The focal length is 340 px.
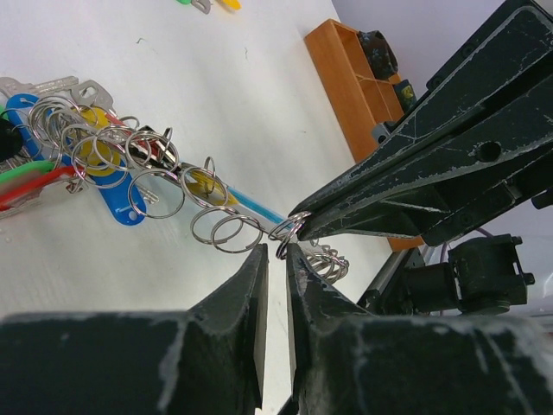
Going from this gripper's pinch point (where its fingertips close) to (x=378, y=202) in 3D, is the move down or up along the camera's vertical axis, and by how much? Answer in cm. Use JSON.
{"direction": "up", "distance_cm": 2.1}

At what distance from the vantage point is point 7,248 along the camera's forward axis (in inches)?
6.30

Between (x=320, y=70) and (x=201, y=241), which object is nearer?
(x=201, y=241)

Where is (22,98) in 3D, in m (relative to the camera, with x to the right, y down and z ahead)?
(-0.139, -0.058, 0.178)

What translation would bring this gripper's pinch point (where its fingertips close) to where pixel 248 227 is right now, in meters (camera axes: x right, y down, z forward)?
(-0.026, -0.001, 0.139)

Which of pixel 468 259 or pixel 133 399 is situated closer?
pixel 133 399

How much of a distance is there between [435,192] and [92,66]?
0.750 feet

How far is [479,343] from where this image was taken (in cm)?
3.2

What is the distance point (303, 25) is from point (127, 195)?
428mm

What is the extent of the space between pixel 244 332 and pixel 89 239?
0.165 m

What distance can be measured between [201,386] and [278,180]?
0.304 m

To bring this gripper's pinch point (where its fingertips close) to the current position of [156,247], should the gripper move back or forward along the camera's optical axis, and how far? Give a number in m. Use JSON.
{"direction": "forward", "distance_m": 0.070}

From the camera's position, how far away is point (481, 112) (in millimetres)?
131

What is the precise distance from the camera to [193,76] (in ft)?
0.965

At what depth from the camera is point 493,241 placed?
0.395 meters

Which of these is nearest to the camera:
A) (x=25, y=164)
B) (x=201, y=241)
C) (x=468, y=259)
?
(x=25, y=164)

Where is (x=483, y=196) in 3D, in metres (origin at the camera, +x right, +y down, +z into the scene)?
(0.094, -0.005, 0.156)

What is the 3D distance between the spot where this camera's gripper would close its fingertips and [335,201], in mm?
34

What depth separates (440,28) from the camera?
2.040 ft

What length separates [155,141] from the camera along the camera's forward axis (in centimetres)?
17.1

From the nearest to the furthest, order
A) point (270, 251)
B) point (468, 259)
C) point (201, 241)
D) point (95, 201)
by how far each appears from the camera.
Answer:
point (95, 201)
point (201, 241)
point (270, 251)
point (468, 259)

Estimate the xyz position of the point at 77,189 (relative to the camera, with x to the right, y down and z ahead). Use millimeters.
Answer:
(-117, -10, 192)

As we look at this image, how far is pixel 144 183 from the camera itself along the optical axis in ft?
0.744

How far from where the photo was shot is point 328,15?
61.0cm

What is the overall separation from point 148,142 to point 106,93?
3.48 inches

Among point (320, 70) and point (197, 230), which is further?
point (320, 70)

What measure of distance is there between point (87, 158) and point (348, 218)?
0.136 metres
